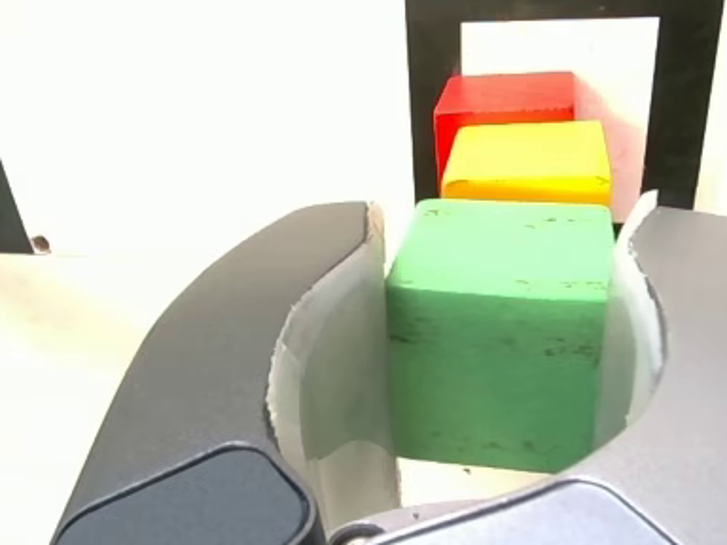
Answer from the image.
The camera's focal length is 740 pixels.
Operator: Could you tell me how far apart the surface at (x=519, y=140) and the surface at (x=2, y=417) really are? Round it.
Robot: Just about 32 centimeters.
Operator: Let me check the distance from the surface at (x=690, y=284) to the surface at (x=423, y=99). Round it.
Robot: About 18 centimeters, straight-line.
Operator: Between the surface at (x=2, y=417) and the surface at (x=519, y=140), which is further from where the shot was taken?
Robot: That would be the surface at (x=2, y=417).
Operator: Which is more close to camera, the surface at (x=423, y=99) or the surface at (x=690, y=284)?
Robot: That's the surface at (x=690, y=284).
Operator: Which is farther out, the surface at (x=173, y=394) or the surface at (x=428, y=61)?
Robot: The surface at (x=428, y=61) is farther.
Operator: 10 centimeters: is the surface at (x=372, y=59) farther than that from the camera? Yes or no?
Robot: Yes
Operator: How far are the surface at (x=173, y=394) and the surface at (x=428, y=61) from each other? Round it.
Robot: Estimated: 19 centimeters.
